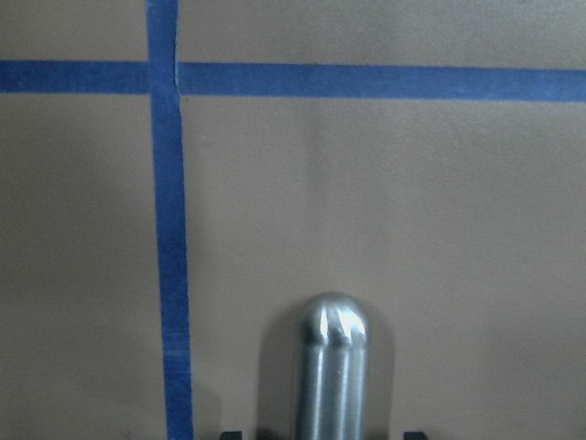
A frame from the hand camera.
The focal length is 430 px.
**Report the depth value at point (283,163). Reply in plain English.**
Point (283,163) appears at a camera distance of 13.9 cm.

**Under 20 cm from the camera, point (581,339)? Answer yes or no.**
Yes.

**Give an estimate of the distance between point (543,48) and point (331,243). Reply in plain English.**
The vector from point (543,48) to point (331,243) has a length of 9.1 cm.

